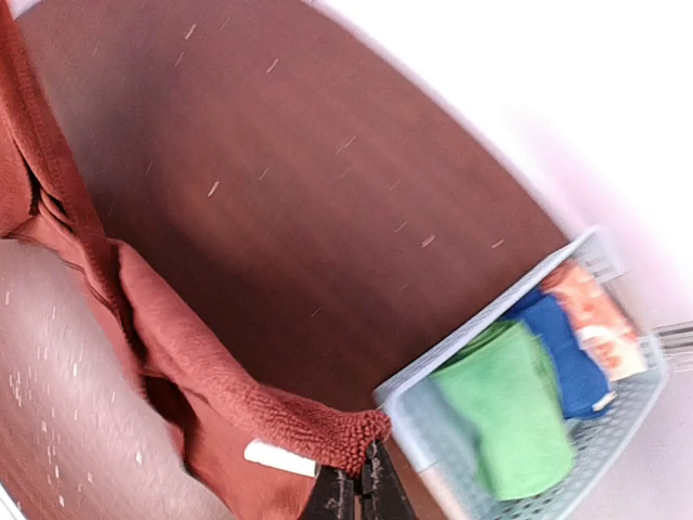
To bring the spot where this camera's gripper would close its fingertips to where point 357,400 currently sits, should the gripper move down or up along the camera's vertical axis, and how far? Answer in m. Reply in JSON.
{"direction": "down", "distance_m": 0.077}

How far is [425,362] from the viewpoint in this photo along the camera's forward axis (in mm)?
291

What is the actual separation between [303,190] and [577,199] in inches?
13.41

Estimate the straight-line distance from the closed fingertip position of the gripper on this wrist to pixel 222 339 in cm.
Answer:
25.3

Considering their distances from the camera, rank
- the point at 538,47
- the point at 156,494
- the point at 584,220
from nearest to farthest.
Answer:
the point at 156,494
the point at 538,47
the point at 584,220

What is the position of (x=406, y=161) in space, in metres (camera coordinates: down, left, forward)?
(-0.108, -0.062, 0.401)

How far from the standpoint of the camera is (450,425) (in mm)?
327

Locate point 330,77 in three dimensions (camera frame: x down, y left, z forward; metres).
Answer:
(-0.223, 0.026, 0.417)

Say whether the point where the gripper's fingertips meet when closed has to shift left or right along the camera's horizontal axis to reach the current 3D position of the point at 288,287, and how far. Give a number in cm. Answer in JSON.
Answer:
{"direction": "left", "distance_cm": 6.1}

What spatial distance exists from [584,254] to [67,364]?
0.55 meters

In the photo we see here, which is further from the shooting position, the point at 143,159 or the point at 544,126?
the point at 544,126

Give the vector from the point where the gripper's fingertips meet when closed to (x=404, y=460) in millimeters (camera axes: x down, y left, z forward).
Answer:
(140, -49, 221)

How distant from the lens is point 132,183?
0.34 metres

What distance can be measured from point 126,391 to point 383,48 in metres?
0.52

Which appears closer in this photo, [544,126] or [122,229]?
[122,229]

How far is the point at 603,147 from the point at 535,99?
9.7 centimetres

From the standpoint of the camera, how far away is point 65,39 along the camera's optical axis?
369 mm

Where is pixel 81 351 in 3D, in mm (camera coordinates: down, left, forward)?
(91, 262, 282)

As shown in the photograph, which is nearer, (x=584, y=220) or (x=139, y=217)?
(x=139, y=217)

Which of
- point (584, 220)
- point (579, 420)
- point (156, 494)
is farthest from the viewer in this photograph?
point (584, 220)

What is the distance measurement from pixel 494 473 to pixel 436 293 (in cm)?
18.9

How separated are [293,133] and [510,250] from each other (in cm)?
27.7

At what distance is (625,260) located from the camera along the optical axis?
0.40 metres

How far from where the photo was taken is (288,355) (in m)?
0.32

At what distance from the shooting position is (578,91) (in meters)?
0.31

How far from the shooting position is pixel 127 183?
0.34 metres

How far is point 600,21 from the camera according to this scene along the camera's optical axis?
0.24m
